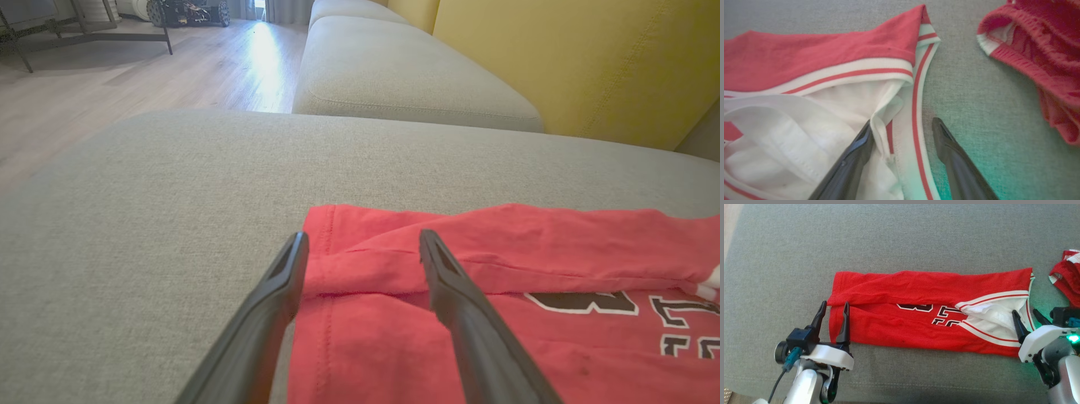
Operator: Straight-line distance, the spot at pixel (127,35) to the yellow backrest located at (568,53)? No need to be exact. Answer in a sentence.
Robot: The estimated distance from the yellow backrest located at (568,53) to the spot at pixel (127,35) is 2399 millimetres.
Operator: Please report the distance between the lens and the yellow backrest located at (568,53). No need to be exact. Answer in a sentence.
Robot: In this image, the depth of the yellow backrest located at (568,53) is roughly 619 millimetres.
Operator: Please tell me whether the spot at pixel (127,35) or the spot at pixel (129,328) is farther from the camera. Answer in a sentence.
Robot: Between the spot at pixel (127,35) and the spot at pixel (129,328), the greater distance from the camera belongs to the spot at pixel (127,35).
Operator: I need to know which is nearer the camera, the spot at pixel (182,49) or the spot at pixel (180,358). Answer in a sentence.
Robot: Comparing the spot at pixel (182,49) with the spot at pixel (180,358), the nearer to the camera is the spot at pixel (180,358).
